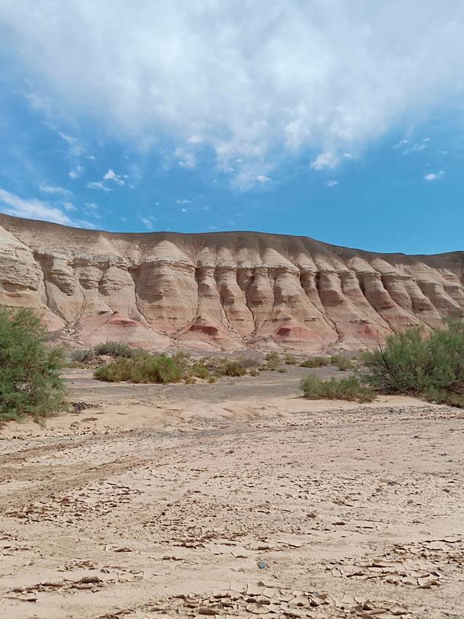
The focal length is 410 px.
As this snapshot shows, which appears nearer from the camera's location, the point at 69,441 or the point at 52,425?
the point at 69,441

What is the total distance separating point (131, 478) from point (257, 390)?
12.2 meters

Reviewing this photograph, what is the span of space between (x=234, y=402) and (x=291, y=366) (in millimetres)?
21640

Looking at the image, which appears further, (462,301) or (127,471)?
(462,301)

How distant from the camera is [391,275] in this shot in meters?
68.2

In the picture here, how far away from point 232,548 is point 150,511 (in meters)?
1.23

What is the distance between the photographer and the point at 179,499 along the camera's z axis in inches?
185

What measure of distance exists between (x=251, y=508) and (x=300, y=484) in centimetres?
112

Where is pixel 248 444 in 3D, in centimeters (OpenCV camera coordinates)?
(31, 258, 780)

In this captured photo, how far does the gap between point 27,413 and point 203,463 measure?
18.6ft

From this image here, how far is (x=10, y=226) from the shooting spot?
58.3m

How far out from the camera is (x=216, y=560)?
321 centimetres

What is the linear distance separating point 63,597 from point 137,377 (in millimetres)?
16585

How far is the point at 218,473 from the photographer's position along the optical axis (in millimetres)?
5759

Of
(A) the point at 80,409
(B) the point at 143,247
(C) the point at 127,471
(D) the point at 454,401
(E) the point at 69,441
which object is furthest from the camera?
(B) the point at 143,247

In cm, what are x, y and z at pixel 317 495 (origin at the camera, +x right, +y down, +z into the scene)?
(101, 220, 481)

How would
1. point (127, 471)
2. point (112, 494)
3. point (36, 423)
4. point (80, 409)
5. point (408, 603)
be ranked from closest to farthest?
point (408, 603) → point (112, 494) → point (127, 471) → point (36, 423) → point (80, 409)

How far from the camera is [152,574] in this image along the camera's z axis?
295 centimetres

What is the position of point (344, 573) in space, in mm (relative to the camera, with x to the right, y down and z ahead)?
(840, 1974, 3036)

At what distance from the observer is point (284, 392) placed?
17.1 meters

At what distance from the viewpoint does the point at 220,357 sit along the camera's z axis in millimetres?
37899

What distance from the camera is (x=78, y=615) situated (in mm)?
2442

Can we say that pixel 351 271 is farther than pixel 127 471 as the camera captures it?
Yes
